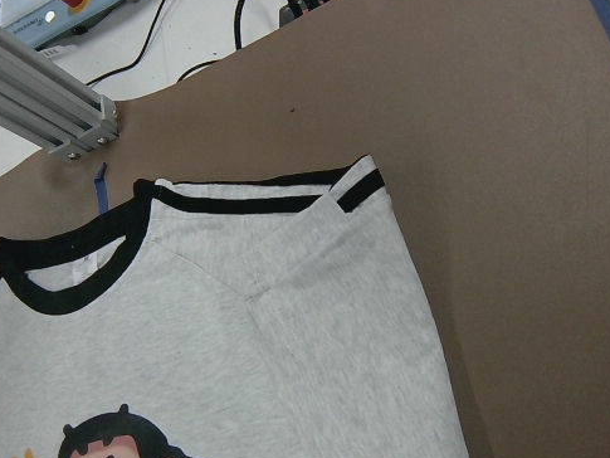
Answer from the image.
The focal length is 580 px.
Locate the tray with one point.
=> No tray in this image
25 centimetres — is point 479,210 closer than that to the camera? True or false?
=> False
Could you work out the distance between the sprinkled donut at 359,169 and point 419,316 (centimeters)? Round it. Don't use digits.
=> Not in this picture
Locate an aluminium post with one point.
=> 8,71
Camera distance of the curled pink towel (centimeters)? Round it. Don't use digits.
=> Not found
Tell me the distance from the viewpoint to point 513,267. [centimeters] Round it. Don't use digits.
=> Thirty-three centimetres
